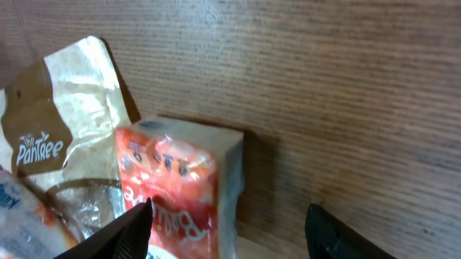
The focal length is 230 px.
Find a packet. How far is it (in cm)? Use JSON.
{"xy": [180, 155], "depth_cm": 8.3}
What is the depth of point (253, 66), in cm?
8.8
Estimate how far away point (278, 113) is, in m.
0.090
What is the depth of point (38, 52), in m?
0.148
